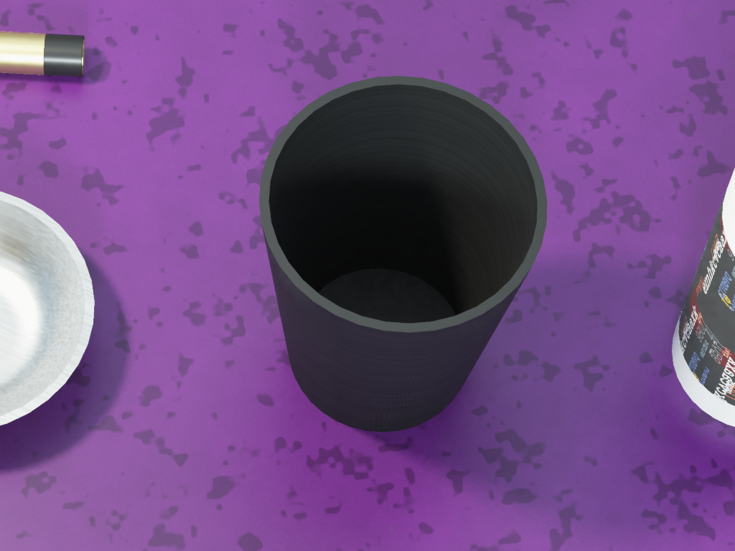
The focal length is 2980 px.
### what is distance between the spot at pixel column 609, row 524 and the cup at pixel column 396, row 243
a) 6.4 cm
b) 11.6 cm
b

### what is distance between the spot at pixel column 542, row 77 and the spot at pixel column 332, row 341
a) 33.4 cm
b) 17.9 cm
b

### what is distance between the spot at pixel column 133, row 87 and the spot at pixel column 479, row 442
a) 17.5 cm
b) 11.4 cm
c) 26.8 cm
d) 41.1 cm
a

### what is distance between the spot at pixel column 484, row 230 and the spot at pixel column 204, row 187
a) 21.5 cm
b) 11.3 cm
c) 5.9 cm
b

